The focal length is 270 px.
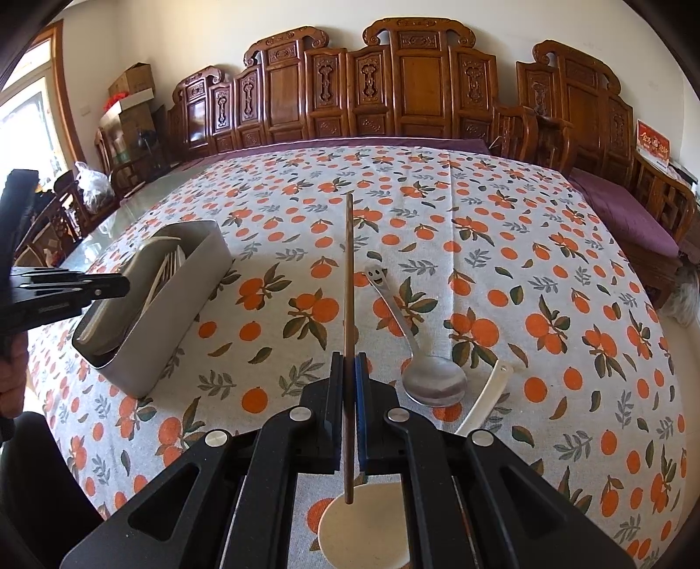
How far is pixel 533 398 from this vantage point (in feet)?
0.496

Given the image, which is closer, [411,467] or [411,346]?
[411,467]

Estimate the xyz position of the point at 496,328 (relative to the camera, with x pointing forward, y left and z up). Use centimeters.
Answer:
(19.8, -12.3, -2.7)

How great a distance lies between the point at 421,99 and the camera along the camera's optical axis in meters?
0.942

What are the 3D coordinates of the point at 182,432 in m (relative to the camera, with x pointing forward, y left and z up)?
(0.160, 0.128, -0.106)

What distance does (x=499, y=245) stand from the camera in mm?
273

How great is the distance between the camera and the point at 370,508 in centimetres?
11.4

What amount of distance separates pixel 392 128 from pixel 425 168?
812 mm

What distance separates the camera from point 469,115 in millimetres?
909

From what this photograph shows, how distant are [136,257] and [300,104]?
4.150ft

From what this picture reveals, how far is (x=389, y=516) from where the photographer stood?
0.111m

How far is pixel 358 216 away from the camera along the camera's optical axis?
0.341 metres

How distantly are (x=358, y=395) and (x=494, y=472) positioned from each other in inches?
2.13

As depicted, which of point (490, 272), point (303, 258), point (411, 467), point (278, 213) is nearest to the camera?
point (411, 467)

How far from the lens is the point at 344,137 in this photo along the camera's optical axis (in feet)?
3.792

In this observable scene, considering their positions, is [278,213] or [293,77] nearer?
[278,213]

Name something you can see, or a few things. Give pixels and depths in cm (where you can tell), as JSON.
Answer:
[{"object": "steel spoon", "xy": [431, 381], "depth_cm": 16.8}, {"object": "white ceramic spoon", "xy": [486, 402], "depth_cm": 14.2}, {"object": "orange-print cloth", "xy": [525, 262], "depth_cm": 25.0}, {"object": "brown wooden chopstick", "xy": [348, 280]}]

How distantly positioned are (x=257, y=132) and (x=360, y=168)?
117.5cm
